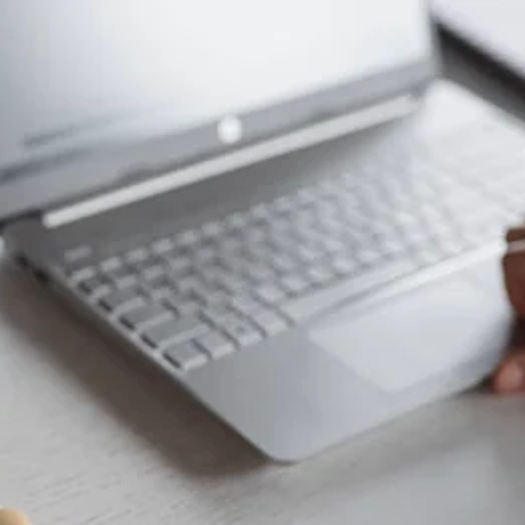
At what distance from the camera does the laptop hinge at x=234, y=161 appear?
approx. 115.7 centimeters
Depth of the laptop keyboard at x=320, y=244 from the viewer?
approx. 108.5 centimeters
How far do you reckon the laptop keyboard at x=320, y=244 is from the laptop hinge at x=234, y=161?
approx. 9.8 centimeters
